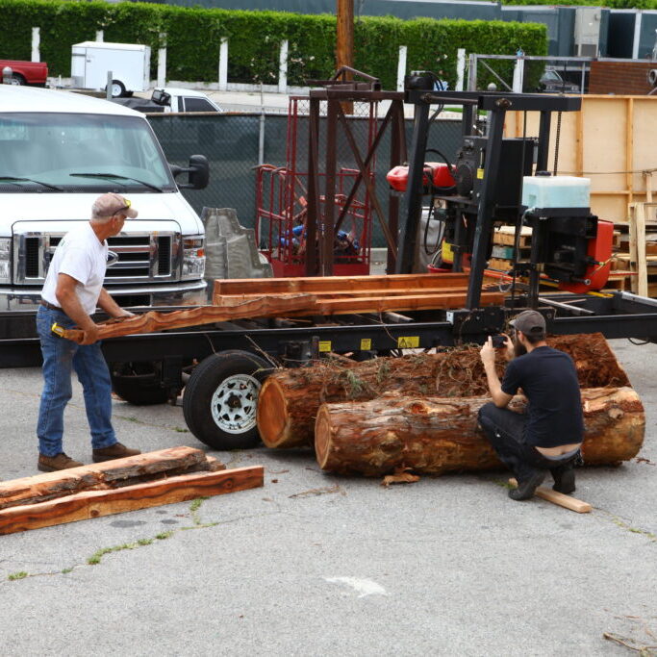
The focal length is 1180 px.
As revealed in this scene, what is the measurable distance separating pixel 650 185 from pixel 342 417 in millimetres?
8713

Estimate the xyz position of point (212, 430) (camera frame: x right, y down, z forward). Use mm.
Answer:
(-830, 727, 8398)

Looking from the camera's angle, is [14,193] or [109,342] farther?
[14,193]

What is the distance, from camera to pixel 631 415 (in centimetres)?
834

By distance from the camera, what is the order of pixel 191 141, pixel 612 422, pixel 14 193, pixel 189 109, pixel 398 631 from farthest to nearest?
pixel 189 109 > pixel 191 141 > pixel 14 193 > pixel 612 422 > pixel 398 631

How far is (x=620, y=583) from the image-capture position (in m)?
6.32

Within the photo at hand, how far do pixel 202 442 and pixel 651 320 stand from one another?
13.2ft

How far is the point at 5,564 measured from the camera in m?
6.27

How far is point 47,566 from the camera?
6273 mm

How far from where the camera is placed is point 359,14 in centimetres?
5019

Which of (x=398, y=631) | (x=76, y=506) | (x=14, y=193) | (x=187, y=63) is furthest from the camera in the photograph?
(x=187, y=63)

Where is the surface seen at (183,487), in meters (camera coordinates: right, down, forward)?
(-0.91, 1.00, 7.39)

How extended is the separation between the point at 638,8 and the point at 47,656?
2373 inches

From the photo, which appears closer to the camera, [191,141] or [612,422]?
[612,422]

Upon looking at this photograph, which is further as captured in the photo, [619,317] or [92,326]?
[619,317]

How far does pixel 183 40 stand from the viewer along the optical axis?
45594 mm

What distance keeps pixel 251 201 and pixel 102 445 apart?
401 inches

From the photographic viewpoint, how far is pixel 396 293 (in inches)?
388

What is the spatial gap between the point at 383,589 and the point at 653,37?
54618mm

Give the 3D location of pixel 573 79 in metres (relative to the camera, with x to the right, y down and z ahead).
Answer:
(9.44, -9.59, 45.31)

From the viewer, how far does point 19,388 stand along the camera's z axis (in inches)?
409

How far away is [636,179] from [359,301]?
7128 mm

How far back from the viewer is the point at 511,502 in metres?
7.65
